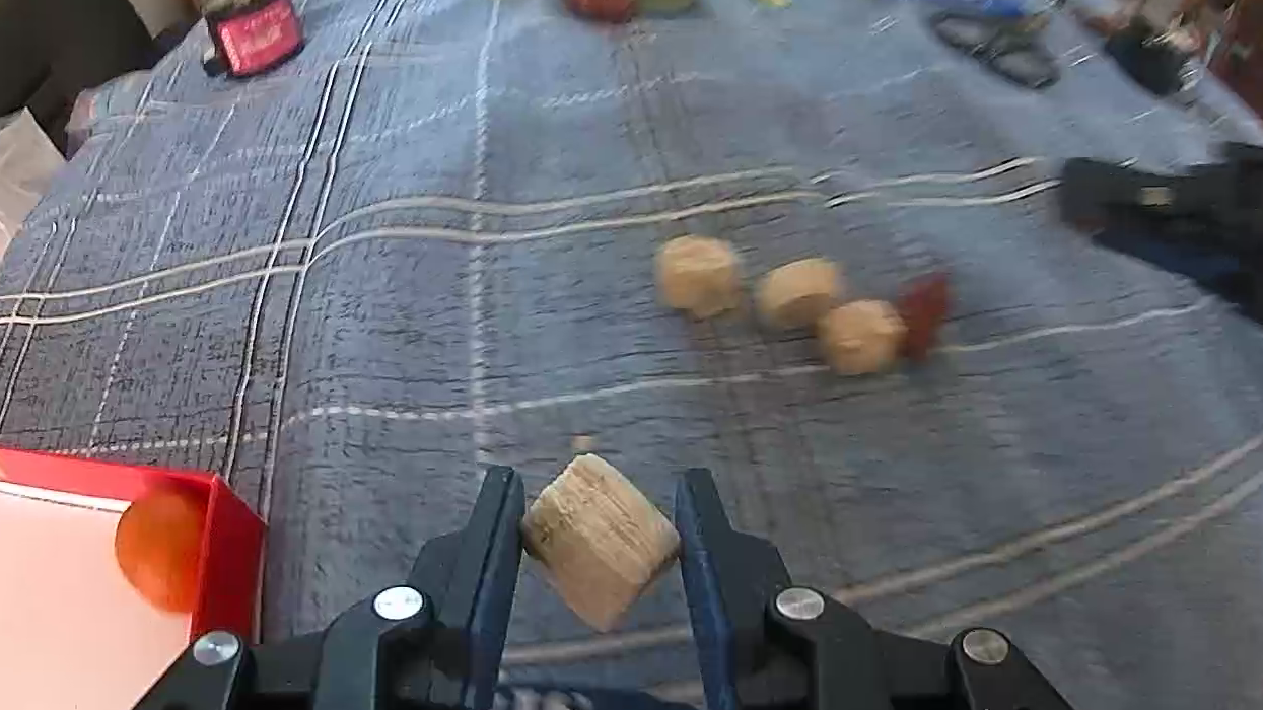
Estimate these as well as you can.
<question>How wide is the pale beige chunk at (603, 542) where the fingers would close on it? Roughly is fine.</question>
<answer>approx. 25 mm</answer>
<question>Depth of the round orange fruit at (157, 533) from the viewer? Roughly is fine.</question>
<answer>approx. 119 mm</answer>
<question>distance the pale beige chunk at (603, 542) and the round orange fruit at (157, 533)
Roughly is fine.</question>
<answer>approx. 110 mm</answer>
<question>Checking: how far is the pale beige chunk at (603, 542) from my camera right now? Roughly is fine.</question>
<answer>approx. 105 mm</answer>
